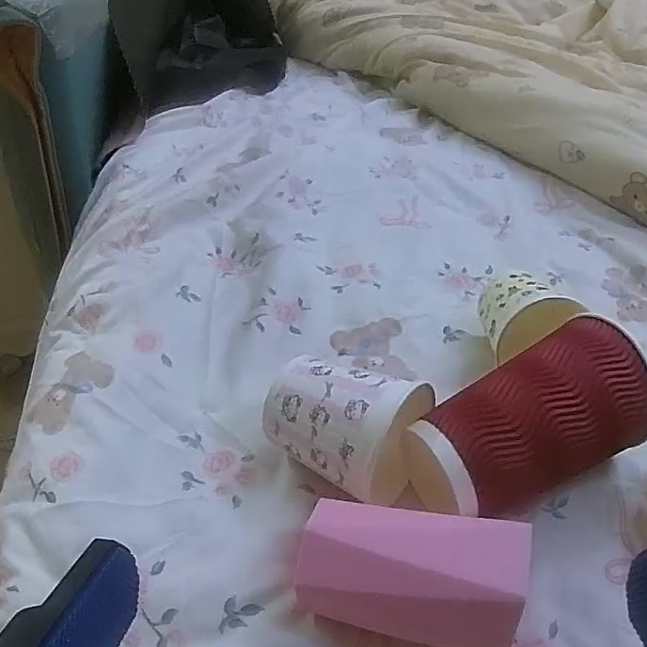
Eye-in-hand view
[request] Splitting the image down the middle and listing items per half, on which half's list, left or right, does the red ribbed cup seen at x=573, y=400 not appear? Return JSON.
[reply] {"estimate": "left"}
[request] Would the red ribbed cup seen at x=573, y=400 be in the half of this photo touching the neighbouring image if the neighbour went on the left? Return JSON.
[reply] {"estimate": "no"}
